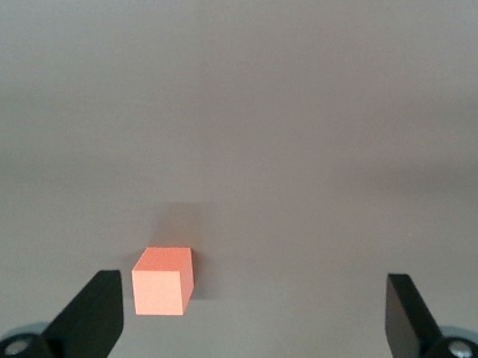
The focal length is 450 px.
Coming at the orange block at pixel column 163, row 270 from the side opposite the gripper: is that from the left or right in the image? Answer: left
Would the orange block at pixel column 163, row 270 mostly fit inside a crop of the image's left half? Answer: yes
